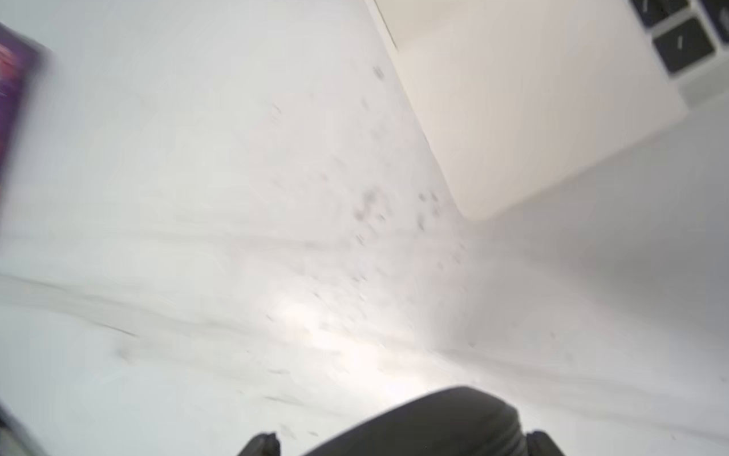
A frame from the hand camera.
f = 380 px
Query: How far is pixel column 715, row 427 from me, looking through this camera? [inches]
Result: 5.5 in
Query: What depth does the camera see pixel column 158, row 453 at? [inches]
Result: 10.7 in
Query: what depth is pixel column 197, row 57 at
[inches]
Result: 10.1 in
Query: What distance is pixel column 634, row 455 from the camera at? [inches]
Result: 6.0 in
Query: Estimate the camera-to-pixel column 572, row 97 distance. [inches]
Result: 6.5 in
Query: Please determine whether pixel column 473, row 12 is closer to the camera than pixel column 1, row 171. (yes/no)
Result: yes
